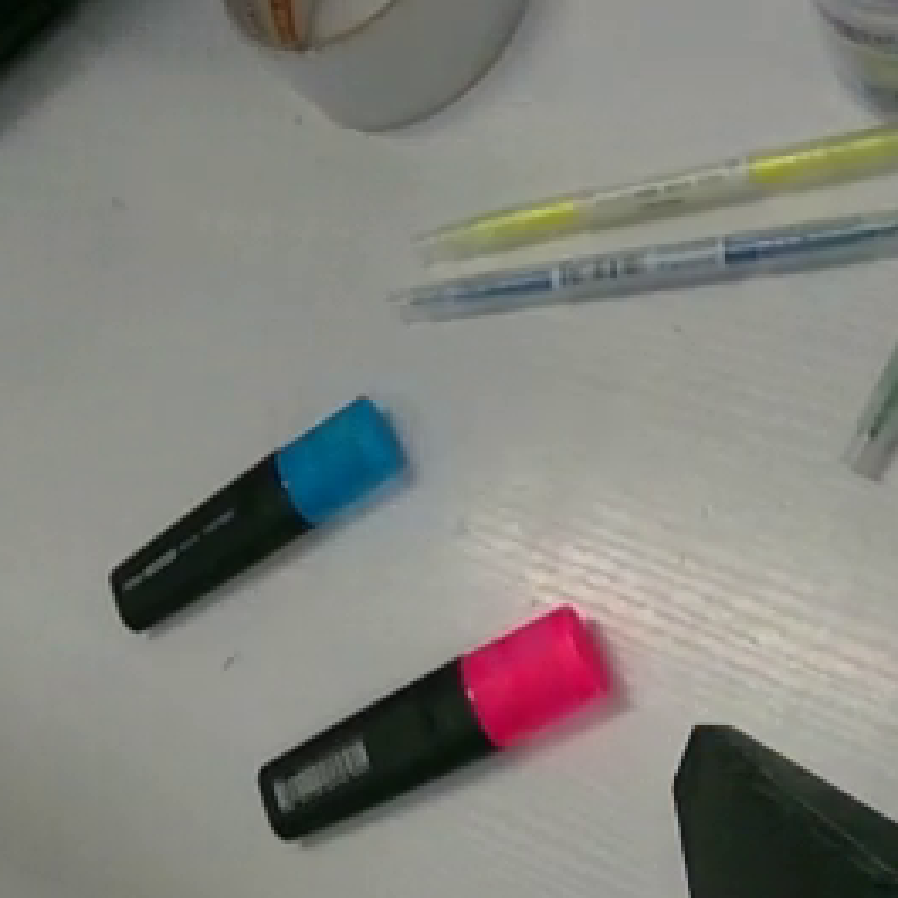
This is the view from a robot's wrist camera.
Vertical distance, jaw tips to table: 7.9 inches.
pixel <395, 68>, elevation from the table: 1.0 inches.
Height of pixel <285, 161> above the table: 0.0 inches.
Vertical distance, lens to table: 12.8 inches.
